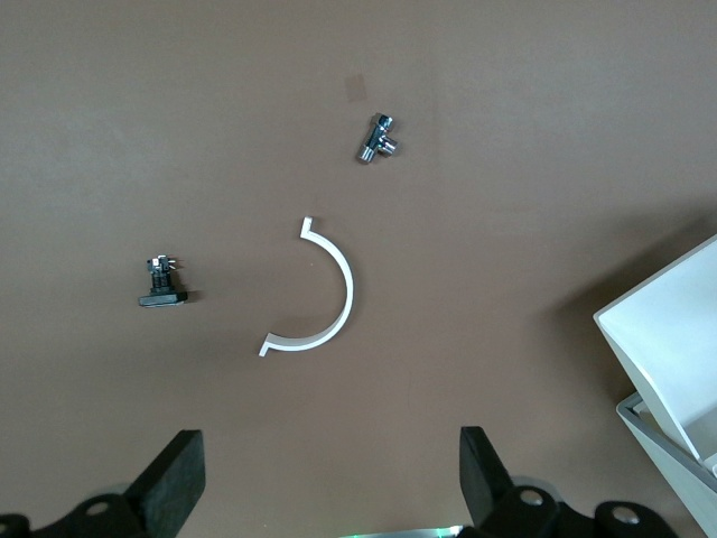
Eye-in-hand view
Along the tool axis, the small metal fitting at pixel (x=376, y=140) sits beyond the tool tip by 14.9in.
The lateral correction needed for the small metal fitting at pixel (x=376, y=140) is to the right.
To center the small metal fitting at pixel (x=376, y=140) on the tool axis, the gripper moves 1.1in to the right and 7.5in up.
